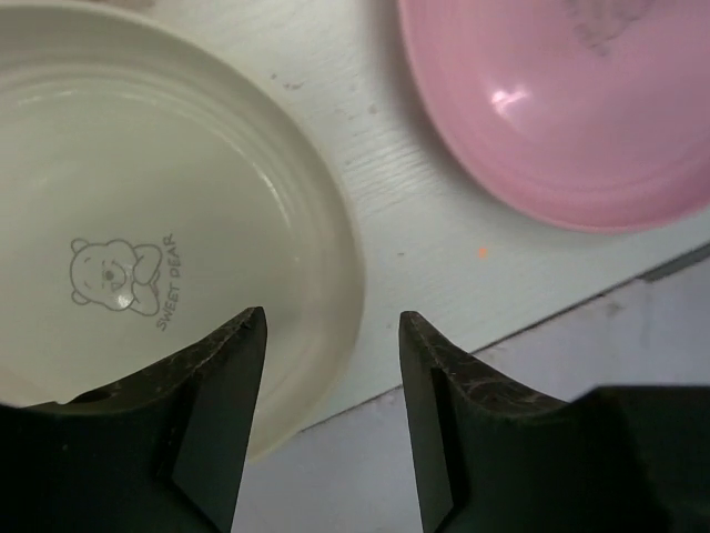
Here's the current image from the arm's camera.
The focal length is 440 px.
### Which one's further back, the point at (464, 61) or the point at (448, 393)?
point at (464, 61)

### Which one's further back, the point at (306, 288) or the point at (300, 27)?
point at (306, 288)

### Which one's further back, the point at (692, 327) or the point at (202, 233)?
point at (692, 327)

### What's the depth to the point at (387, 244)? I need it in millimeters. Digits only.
203

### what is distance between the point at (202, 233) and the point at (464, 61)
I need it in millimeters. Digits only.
129

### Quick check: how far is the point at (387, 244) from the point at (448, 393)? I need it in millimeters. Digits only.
128

